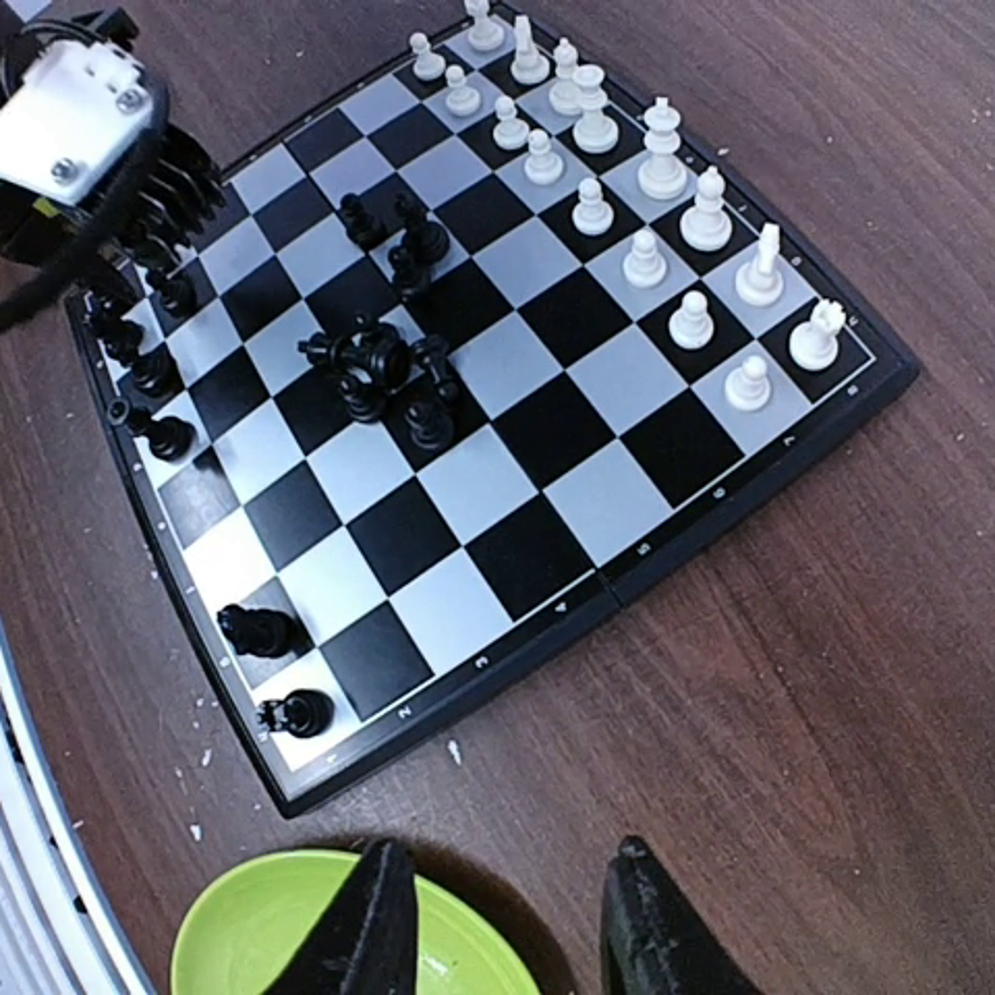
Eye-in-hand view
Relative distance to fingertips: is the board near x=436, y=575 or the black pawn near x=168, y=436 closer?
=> the board
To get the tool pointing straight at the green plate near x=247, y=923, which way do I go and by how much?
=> 0.097 m to the left, 0.153 m down
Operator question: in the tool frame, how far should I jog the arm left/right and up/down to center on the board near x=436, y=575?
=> 0.022 m to the left, 0.034 m down
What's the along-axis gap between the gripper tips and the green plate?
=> 0.076 m
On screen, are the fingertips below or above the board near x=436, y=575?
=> below
